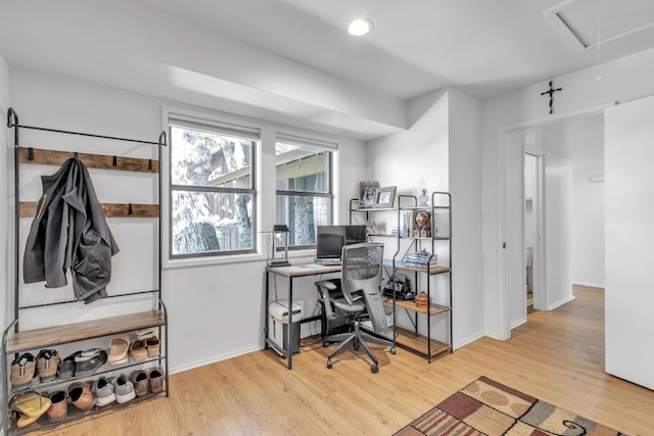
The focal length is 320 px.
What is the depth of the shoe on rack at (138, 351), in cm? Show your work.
Edge pixels: (138, 339), (138, 361)
Actual size ≈ 16.0 cm
Apparent size = 361 − 339 = 22 px
Depth = focal length × actual size ÷ apparent size = 320 × 16.0 ÷ 22 = 232.7 cm
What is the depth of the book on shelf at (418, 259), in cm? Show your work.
Edge pixels: (404, 259), (437, 259)
Actual size ≈ 32.8 cm
Apparent size = 437 − 404 = 33 px
Depth = focal length × actual size ÷ apparent size = 320 × 32.8 ÷ 33 = 318.1 cm
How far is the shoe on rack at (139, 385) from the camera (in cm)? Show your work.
Edge pixels: (140, 369), (140, 397)
Actual size ≈ 19.9 cm
Apparent size = 397 − 369 = 28 px
Depth = focal length × actual size ÷ apparent size = 320 × 19.9 ÷ 28 = 227.4 cm
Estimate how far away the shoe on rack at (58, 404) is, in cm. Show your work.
Edge pixels: (61, 390), (55, 421)
Actual size ≈ 20.4 cm
Apparent size = √((61 − 55)² + (421 − 390)²) = 32 px
Depth = focal length × actual size ÷ apparent size = 320 × 20.4 ÷ 32 = 204.0 cm
